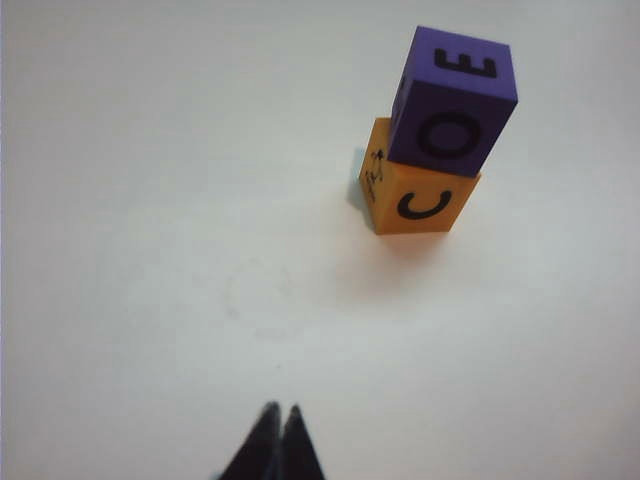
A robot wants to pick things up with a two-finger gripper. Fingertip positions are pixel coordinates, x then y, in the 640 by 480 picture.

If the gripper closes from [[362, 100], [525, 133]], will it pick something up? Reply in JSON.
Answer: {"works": true}

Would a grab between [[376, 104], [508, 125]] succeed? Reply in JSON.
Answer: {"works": true}

